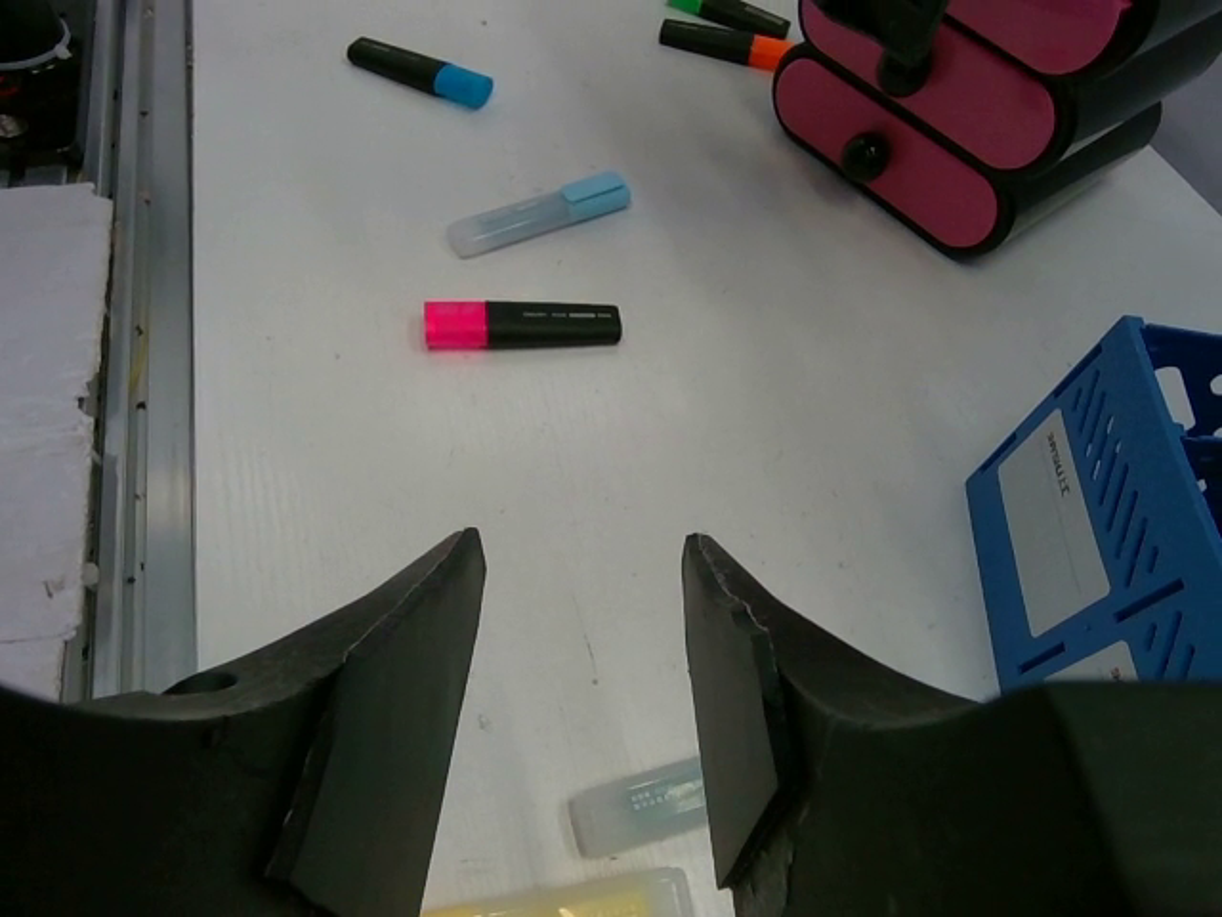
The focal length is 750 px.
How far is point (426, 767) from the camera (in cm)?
10.9
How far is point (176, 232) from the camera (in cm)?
43.1
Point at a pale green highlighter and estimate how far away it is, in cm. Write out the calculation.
Location: (640, 809)
Edges: (629, 776), (649, 841)
Apparent size = √((649 - 629)² + (841 - 776)²) = 68 px
True size ≈ 2.5 cm
Depth = focal length · true size / apparent size = 750 · 2.5 / 68 = 27.6 cm
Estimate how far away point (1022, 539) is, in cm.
33.1
